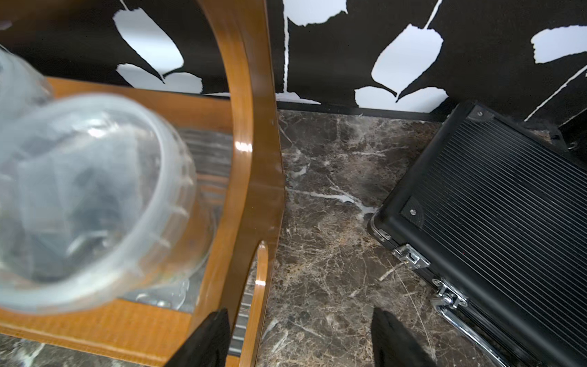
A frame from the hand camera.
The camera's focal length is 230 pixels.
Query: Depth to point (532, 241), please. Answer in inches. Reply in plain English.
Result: Roughly 9 in.
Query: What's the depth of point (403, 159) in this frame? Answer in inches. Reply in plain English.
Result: Point (403, 159) sits about 13 in away.
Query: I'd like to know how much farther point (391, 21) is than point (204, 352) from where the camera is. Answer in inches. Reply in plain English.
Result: Around 8 in, I think.
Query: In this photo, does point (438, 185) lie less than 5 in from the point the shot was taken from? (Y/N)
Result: N.
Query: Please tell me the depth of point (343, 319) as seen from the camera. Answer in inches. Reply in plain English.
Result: About 10 in from the camera.
